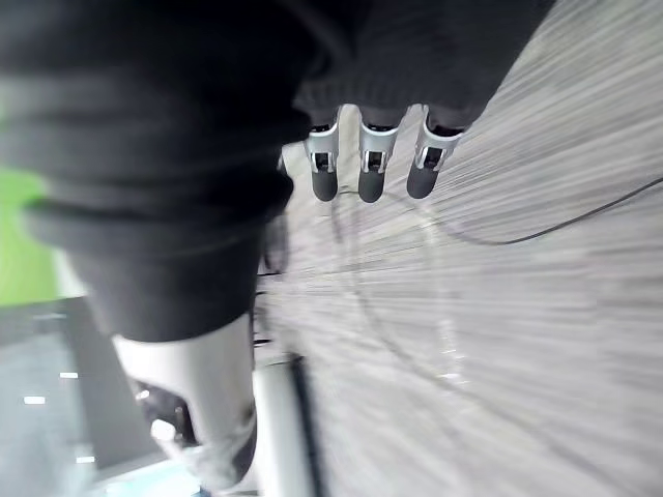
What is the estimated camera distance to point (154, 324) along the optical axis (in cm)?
8.9

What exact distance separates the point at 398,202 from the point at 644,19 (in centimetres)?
65.7

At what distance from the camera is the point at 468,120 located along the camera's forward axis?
10.1 centimetres

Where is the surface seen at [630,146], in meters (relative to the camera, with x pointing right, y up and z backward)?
(0.518, 0.194, -0.519)

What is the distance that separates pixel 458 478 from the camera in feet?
3.362

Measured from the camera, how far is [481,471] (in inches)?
36.62

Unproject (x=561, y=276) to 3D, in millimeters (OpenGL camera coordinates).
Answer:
(490, -32, -642)

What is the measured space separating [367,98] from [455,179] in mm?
832

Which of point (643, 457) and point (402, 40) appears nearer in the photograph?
point (402, 40)

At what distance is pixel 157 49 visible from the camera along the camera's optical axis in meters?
0.046

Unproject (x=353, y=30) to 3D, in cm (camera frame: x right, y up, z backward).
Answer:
(0.6, 4.7, -6.4)

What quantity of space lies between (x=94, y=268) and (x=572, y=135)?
0.775 metres

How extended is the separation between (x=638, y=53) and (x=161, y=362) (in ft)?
2.531

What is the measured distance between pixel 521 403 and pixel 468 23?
3.050 ft

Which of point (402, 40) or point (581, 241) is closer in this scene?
point (402, 40)

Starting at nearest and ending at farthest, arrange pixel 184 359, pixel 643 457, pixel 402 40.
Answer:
pixel 402 40, pixel 184 359, pixel 643 457

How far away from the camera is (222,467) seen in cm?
15.5

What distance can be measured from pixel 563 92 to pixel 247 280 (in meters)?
0.761

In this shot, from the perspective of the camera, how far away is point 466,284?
85.7 centimetres

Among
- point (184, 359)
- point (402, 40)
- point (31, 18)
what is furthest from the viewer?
point (184, 359)

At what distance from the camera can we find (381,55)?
0.071 metres

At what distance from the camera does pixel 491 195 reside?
75.0 cm

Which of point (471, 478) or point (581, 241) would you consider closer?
point (581, 241)
